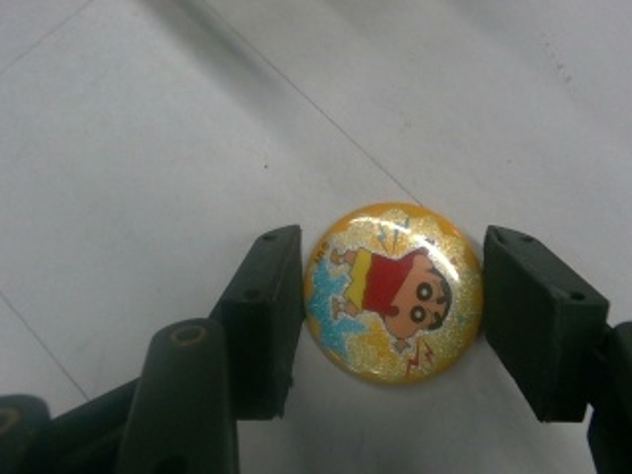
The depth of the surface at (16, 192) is 122mm.
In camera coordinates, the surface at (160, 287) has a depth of 114mm.
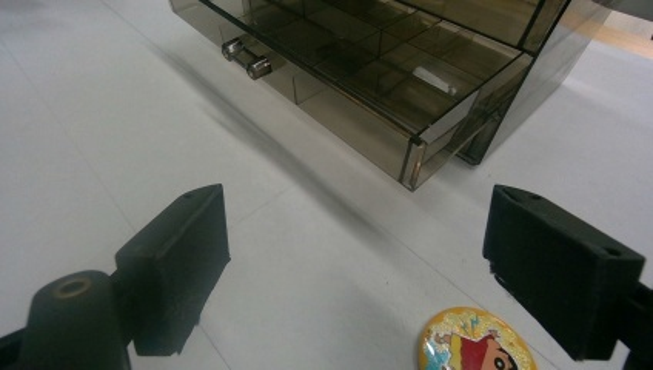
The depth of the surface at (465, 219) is 175mm.
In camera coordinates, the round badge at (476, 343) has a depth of 132mm.
